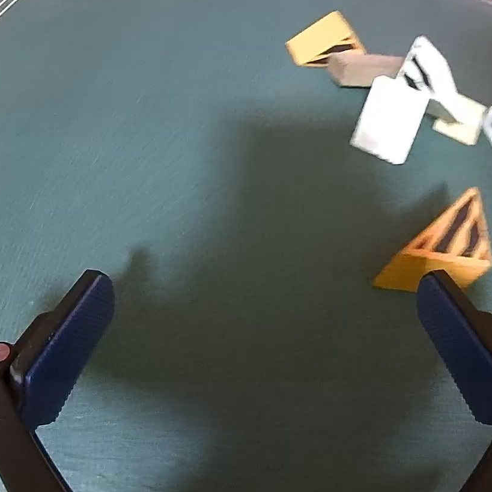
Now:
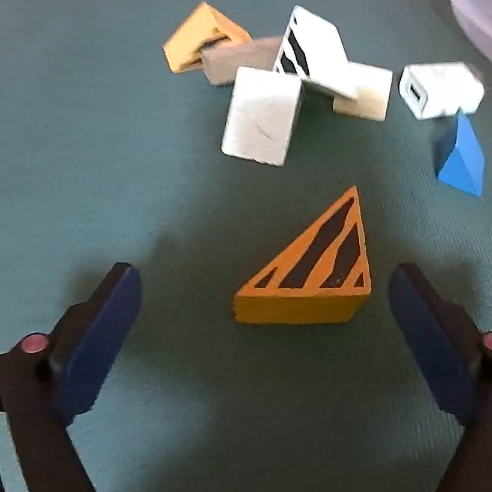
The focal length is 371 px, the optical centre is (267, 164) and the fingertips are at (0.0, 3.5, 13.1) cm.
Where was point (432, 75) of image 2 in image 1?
out of view
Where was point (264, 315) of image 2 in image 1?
[407, 276]
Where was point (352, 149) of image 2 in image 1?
[450, 163]
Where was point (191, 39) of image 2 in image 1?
[320, 41]
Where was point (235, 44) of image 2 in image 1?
[359, 54]
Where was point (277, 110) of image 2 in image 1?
[406, 119]
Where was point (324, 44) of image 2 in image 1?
[440, 72]
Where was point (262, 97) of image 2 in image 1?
[395, 105]
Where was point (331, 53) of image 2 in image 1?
[445, 81]
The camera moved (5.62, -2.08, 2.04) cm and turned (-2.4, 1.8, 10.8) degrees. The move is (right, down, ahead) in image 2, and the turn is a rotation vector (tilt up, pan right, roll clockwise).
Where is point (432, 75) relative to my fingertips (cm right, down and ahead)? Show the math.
In image 1: out of view, so can't triangulate
Depth ≈ 19.3 cm
Right of the camera ≈ 9.4 cm
Down from the camera ≈ -5.1 cm
From the fingertips = (right, down, depth) - fingertips = (9.4, -5.1, 19.3) - (0.0, 3.5, 13.1) = (9.4, -8.6, 6.2) cm
Between the fingers? no
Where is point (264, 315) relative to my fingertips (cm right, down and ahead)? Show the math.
In image 1: (407, 276)
Lens distortion: too large to triangulate
Depth ≈ 11.4 cm
Right of the camera ≈ -0.1 cm
Down from the camera ≈ 4.9 cm
From the fingertips = (right, down, depth) - fingertips = (-0.1, 4.9, 11.4) - (0.0, 3.5, 13.1) = (-0.1, 1.4, -1.7) cm
Between the fingers? yes
